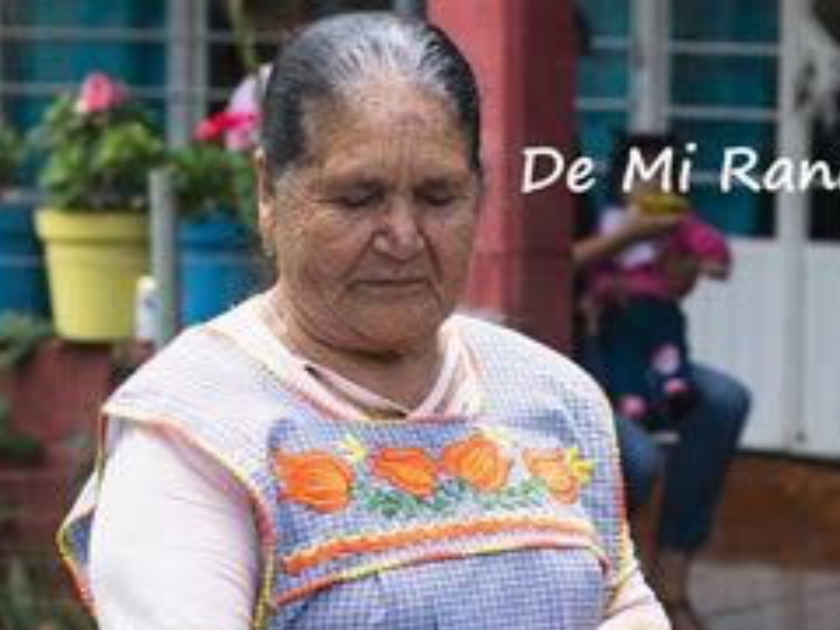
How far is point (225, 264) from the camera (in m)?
8.859
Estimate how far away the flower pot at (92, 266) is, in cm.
907.8
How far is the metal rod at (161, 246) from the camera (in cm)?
761.7
